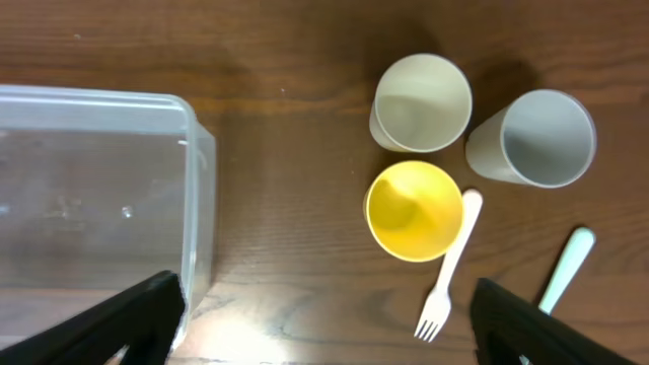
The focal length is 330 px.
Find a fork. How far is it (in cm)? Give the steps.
Position in the image: (436, 310)
Edges: (426, 340), (478, 191)
Size in the image = sqrt((478 - 426)^2 + (340 - 191)^2) = 158 px
Physical size ≈ 15.8 cm
Depth = focal length * physical size / size in the image = 330 * 15.8 / 158 = 33.0 cm
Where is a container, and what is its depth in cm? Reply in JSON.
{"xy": [109, 151], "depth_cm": 32.7}
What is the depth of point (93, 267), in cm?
32.3
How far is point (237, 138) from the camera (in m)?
0.333
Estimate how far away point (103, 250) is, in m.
0.324
